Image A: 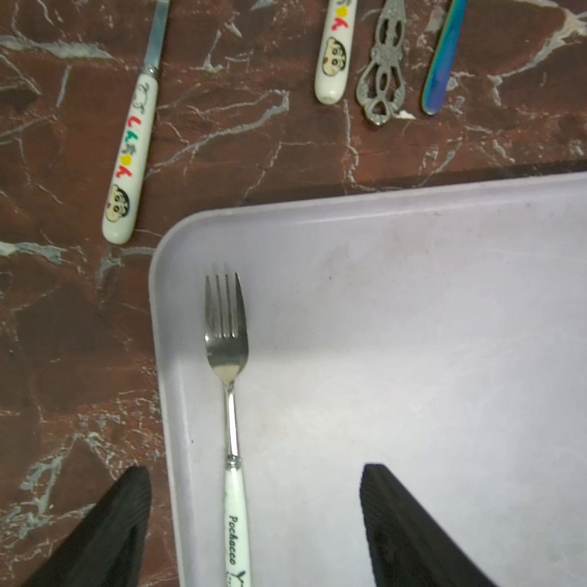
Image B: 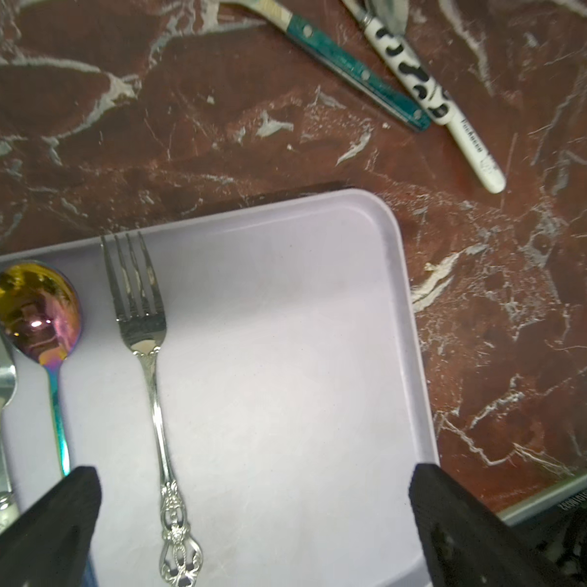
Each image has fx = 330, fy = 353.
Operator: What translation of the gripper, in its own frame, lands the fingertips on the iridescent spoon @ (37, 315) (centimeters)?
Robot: left 10.7 / up 0.5 / forward 7.8
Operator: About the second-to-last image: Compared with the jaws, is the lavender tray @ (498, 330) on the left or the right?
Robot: right
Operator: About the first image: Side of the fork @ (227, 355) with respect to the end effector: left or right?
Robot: left
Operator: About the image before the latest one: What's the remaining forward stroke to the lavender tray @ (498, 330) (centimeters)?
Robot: 9.1
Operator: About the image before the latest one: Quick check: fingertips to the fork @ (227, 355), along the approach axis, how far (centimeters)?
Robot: 8.5
